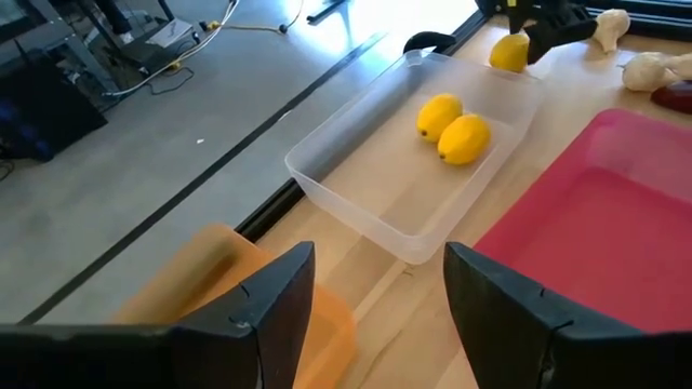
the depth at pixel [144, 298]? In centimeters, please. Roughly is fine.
32
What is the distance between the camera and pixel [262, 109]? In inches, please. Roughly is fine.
82
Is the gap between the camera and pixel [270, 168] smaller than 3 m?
yep
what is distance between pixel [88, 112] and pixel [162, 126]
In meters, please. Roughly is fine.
0.56
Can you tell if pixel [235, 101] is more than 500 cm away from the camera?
nope
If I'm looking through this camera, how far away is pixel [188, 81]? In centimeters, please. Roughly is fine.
246
